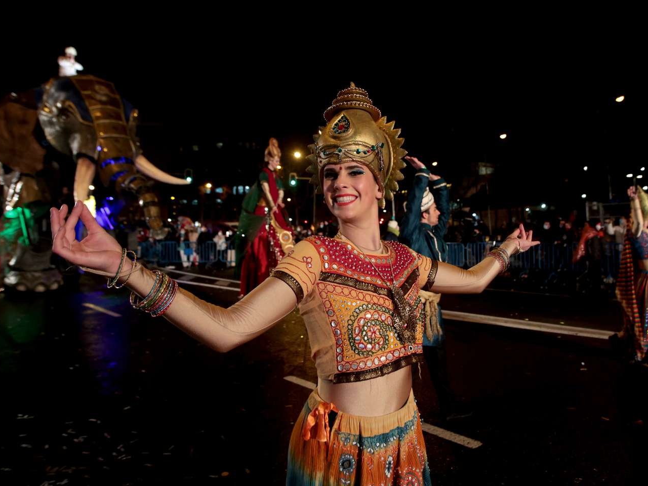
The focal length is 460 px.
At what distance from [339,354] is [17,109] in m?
9.98

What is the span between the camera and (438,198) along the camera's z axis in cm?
438

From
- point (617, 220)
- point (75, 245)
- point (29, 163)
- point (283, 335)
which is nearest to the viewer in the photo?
point (75, 245)

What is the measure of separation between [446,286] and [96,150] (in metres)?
8.14

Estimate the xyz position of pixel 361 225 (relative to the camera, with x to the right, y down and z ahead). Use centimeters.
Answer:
(16, -7, 194)

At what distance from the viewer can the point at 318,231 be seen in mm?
28829

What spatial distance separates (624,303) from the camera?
557cm

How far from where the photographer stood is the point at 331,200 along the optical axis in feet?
6.38

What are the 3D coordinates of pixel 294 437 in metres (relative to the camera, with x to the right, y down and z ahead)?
(-0.11, 0.75, 1.78)

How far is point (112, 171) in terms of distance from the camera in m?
8.69

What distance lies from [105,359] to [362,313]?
4.77 metres

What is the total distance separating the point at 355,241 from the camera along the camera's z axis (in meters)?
1.94

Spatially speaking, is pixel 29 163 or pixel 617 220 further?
pixel 617 220

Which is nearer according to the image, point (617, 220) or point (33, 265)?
point (33, 265)

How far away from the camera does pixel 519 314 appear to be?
831 centimetres

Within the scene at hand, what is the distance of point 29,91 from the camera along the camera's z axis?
9.48m

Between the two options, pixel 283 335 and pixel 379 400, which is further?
pixel 283 335

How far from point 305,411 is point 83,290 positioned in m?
11.1

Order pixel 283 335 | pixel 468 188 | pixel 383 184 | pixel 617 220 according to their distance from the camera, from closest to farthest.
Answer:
pixel 383 184, pixel 283 335, pixel 617 220, pixel 468 188

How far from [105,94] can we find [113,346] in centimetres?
512

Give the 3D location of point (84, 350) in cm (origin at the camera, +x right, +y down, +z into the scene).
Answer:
(-304, 136, 589)

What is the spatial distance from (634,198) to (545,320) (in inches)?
119

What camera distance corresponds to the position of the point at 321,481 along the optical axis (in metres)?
1.66
